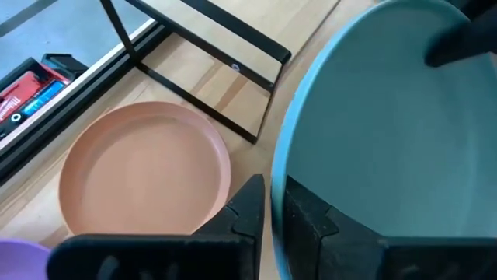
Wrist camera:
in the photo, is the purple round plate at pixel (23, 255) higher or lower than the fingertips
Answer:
In the photo, the purple round plate at pixel (23, 255) appears lower than the fingertips.
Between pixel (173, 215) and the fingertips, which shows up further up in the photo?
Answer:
In the photo, the fingertips appear further up.
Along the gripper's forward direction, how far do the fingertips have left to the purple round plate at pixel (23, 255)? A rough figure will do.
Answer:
Estimated 10 cm.
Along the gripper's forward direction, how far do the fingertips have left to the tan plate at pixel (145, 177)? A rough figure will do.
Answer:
Estimated 17 cm.
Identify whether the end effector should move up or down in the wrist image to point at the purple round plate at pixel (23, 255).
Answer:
Move the hand down.
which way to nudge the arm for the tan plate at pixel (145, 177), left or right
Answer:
Left for the tan plate at pixel (145, 177).
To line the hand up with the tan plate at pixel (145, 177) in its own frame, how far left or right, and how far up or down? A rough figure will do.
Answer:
You'd move 14 cm to the left and 9 cm down.
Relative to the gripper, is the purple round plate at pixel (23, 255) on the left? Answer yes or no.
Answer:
Yes.
